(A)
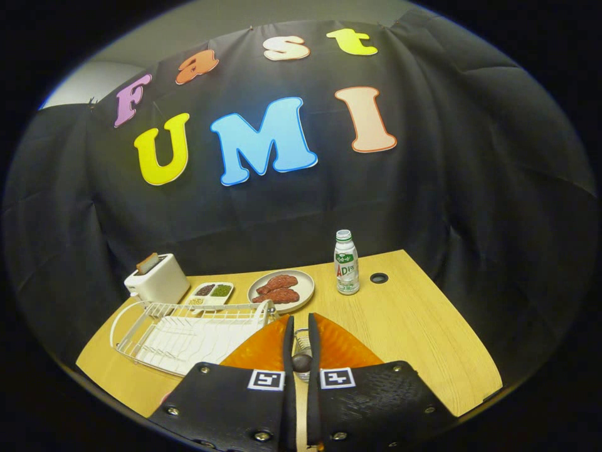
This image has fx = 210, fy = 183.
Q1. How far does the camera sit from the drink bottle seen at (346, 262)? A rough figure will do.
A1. 487 millimeters

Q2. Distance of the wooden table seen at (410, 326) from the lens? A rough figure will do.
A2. 351 millimeters

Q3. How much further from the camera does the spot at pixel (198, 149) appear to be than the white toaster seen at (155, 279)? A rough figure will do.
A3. 131 millimeters

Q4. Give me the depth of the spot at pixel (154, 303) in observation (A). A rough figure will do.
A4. 463 millimeters

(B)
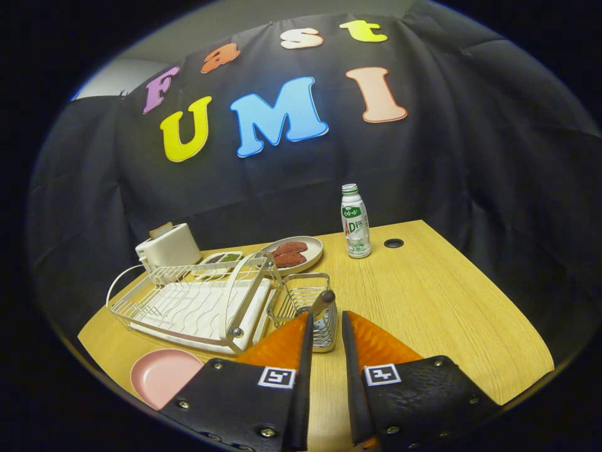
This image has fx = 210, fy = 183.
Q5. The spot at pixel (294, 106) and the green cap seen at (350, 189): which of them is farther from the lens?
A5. The spot at pixel (294, 106)

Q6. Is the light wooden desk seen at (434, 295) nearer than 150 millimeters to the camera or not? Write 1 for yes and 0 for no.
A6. 0

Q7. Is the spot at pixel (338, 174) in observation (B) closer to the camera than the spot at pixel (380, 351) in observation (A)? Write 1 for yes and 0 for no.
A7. 0

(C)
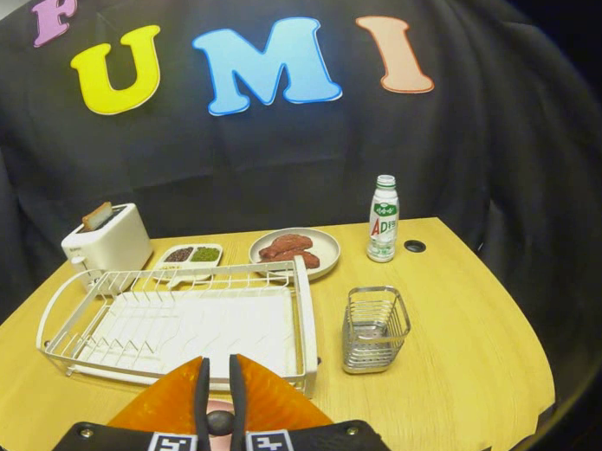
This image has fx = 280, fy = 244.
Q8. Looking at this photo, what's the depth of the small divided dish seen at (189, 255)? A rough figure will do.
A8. 654 millimeters

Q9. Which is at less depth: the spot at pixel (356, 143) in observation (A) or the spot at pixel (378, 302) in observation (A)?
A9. The spot at pixel (378, 302) in observation (A)

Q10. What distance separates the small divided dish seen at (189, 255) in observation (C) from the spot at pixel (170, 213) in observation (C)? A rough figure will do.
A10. 209 millimeters

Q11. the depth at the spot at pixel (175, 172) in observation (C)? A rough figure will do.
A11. 725 millimeters

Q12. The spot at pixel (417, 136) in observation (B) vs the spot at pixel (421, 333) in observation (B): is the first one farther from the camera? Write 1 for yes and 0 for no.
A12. 1

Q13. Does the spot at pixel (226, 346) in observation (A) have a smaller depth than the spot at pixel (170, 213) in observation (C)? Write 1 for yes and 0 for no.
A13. 1

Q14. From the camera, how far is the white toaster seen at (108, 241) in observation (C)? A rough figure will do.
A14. 486 millimeters

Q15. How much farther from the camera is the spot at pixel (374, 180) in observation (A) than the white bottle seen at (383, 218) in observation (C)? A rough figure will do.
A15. 96 millimeters

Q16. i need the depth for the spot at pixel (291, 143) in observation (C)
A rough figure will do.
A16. 723 millimeters

